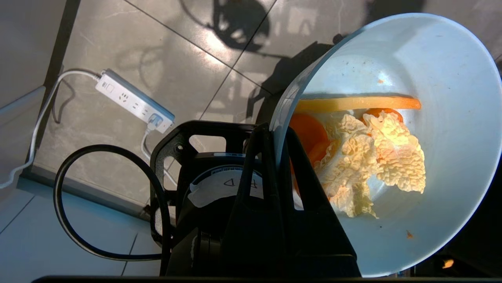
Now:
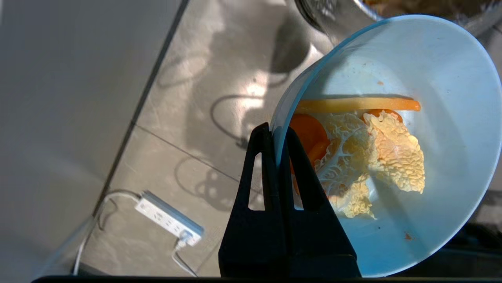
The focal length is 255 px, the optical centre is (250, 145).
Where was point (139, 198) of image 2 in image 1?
[99, 77]
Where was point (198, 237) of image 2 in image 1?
[169, 122]
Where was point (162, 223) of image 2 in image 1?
[128, 105]
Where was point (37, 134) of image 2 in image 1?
out of view
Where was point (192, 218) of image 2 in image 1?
[161, 103]
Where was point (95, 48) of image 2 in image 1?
out of view
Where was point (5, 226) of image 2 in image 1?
out of view
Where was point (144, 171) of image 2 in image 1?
[103, 43]
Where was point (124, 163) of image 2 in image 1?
[78, 32]
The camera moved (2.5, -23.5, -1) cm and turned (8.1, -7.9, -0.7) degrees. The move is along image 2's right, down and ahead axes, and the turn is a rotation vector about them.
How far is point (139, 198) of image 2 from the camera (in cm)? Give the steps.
Same point in image 1: (99, 77)
Lens distortion: small
Without the rotation = (99, 77) rotated by (-8.1, 7.9, 0.7) degrees = (147, 116)
Parallax in y = 116 − 198 = -82 px
Pixels from centre = 116 − 145 = -29 px
Depth = (focal length × move down − pixels from centre × move ahead) / parallax = (255 × (-23.5) − (-29) × (-1)) / (-82) = (-5992.5 − 29) / (-82) = -6021.5 / (-82) = 73.4 cm
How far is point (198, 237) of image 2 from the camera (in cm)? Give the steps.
Same point in image 1: (169, 122)
Lens distortion: small
Without the rotation = (169, 122) rotated by (-8.1, 7.9, 0.7) degrees = (207, 158)
Parallax in y = 158 − 237 = -79 px
Pixels from centre = 158 − 145 = 13 px
Depth = (focal length × move down − pixels from centre × move ahead) / parallax = (255 × (-23.5) − 13 × (-1)) / (-79) = (-5992.5 − (-13)) / (-79) = -5979.5 / (-79) = 75.7 cm
